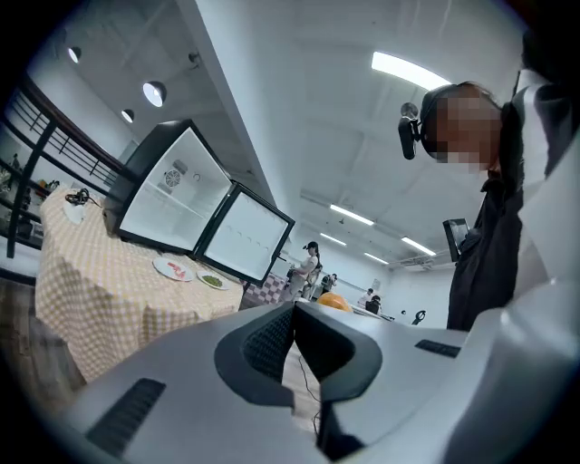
Which one's further back, pixel (319, 238) or pixel (251, 316)? -> Pixel (319, 238).
Pixel (380, 172): more than 100 cm from the lens or not? Write 1 for yes and 0 for no. -> 1
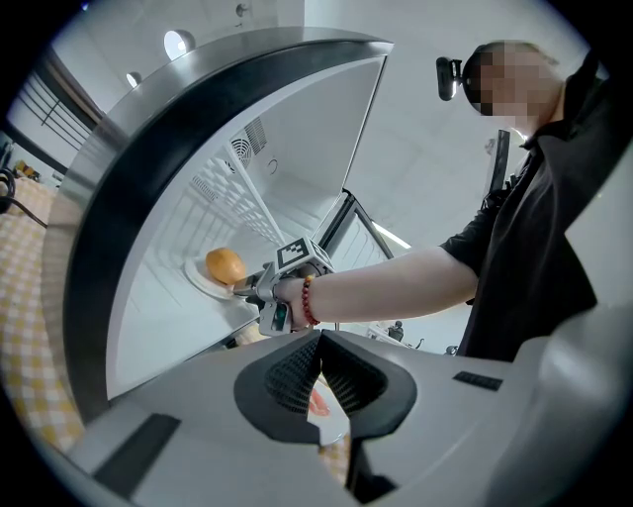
Which one's further back, pixel (402, 157) or pixel (197, 244)? -> Pixel (402, 157).
Pixel (396, 134): more than 500 cm from the lens or not? Write 1 for yes and 0 for no. -> 0
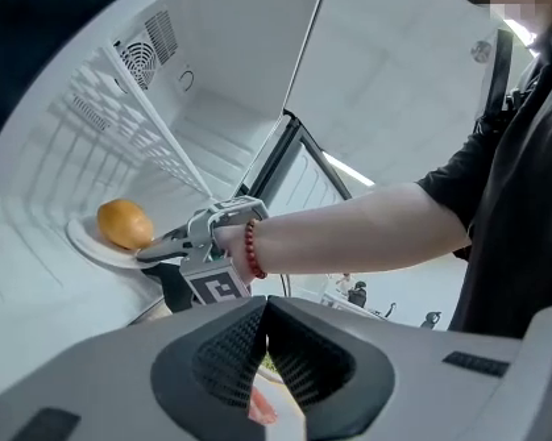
Which one's further back, pixel (428, 115) or pixel (182, 66)? -> Pixel (428, 115).
Pixel (391, 136): more than 200 cm from the lens or not? Write 1 for yes and 0 for no. -> 1
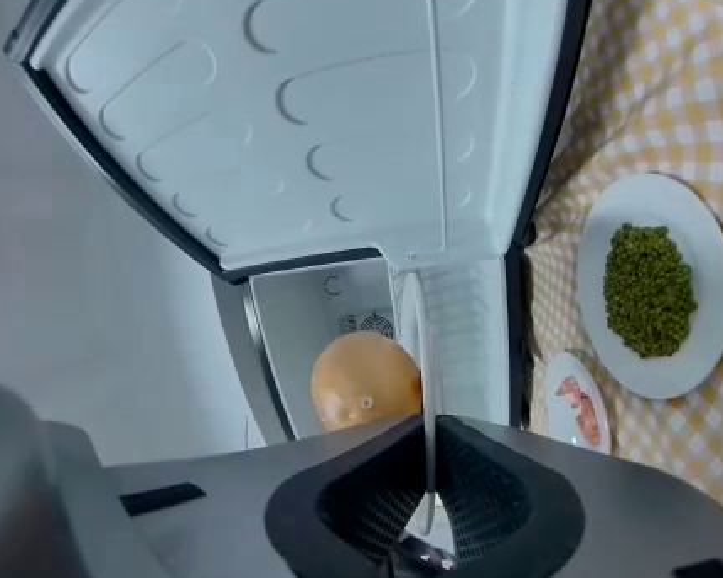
Which one's further back, pixel (391, 250) or pixel (521, 376)? -> Pixel (521, 376).
Pixel (462, 187): more than 52 cm from the lens or not? Write 1 for yes and 0 for no. -> 0
